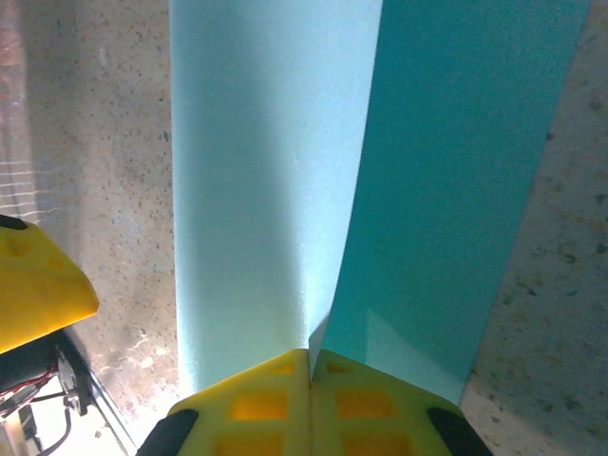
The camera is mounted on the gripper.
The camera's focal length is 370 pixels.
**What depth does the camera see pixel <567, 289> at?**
In camera coordinates, pixel <567, 289> has a depth of 7 cm.

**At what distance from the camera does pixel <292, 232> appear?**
Along the camera's viewing axis, pixel <292, 232> is 13 cm out.

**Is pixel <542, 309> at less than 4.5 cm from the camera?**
no

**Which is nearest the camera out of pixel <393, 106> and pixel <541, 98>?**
In the depth comparison of pixel <393, 106> and pixel <541, 98>, the closer one is pixel <541, 98>.

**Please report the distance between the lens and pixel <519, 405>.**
Measured from the camera, pixel <519, 405> is 9 cm away.

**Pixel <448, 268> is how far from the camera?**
Seen from the camera, pixel <448, 268> lies at a depth of 9 cm.

